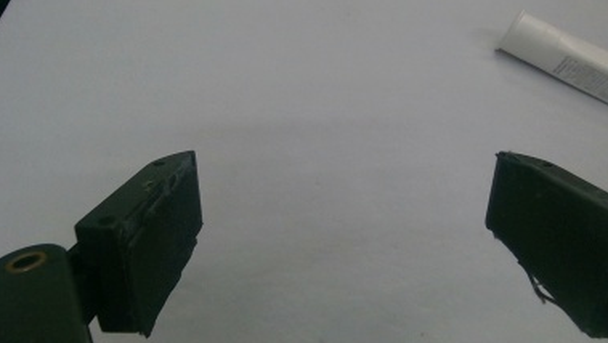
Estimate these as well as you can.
How far do you reckon pixel x=360, y=40 is from the white tube at x=578, y=63?
13.0 cm
Are the camera and pixel x=379, y=292 separated by more than 20 cm? Reply YES or NO.
NO
Order pixel x=247, y=319 and the white tube at x=578, y=63 by distance to the camera: which is closest?
That would be pixel x=247, y=319.
Which is closer to the camera if you compare pixel x=69, y=77 and pixel x=360, y=40?
Pixel x=69, y=77 sits closer.
What's the distance from my viewpoint to pixel x=339, y=61?
Depth: 20.4 cm.
Could you tell me how far apart pixel x=247, y=319 and pixel x=69, y=77 really are?
Just about 14.9 cm.
Can you tell how far pixel x=339, y=60 is from the camera?
Roughly 20.5 cm from the viewpoint.
Check: pixel x=456, y=0 nearer than 20 cm to camera? Reply YES or NO.
NO
